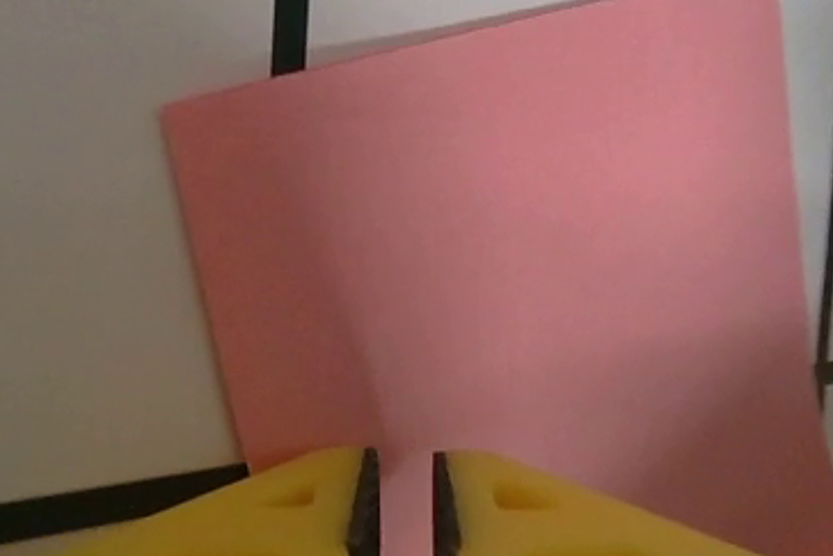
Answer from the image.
Please find the distance between the paper at pixel (513,225) and the gripper's fingertips. [inches] -> 1.3 inches
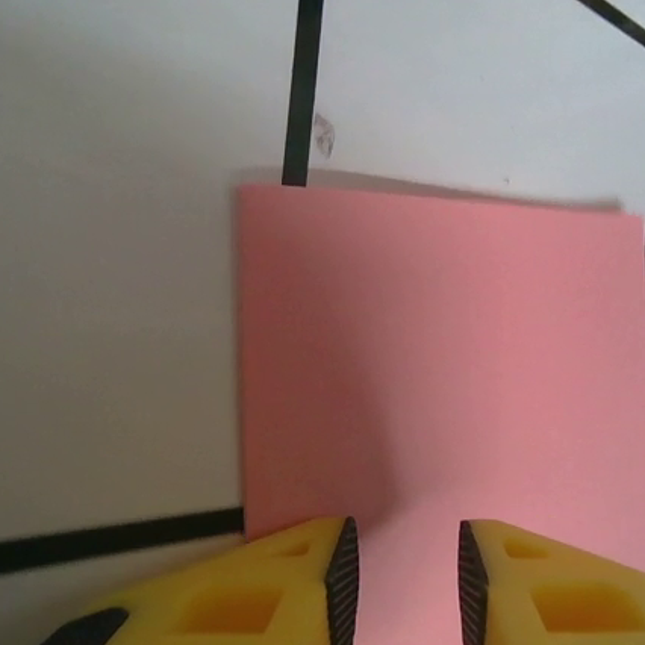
Please find the distance between the flat paper at pixel (441,355) and the gripper's fingertips. [inches] -> 1.3 inches
